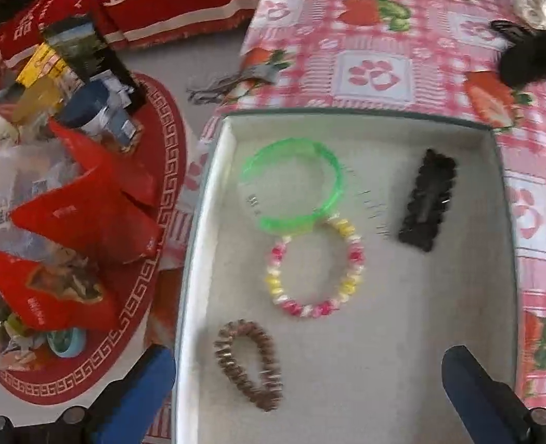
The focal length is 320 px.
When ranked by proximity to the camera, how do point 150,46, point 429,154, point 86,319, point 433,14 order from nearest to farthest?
point 429,154 → point 433,14 → point 86,319 → point 150,46

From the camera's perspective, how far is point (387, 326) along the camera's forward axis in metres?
0.19

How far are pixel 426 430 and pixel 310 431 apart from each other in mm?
78

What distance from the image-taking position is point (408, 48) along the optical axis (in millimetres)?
279

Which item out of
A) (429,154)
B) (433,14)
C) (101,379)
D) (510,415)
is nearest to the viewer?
(510,415)

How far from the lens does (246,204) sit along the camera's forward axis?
0.789 feet

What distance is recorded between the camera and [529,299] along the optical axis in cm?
17.6

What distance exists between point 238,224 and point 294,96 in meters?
0.13

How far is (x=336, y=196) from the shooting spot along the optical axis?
0.22 m

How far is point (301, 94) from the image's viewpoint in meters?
0.28

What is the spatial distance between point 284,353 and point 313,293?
4.4cm

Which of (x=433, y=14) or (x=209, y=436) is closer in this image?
(x=209, y=436)

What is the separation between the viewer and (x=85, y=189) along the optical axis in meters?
0.32

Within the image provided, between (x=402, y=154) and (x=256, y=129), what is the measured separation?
0.12 metres

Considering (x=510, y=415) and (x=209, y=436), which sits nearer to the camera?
(x=510, y=415)

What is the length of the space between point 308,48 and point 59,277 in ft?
1.42

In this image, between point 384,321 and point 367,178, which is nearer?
point 384,321

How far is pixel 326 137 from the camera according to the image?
0.24m

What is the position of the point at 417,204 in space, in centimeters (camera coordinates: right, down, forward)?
(10.0, -1.4, 20.9)

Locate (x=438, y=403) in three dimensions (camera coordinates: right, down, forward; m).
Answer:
(0.106, 0.117, 0.163)

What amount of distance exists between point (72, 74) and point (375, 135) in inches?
24.53

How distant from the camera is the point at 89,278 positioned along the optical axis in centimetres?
43.0

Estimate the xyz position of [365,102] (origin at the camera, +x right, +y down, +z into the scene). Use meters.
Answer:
(0.079, -0.107, 0.262)
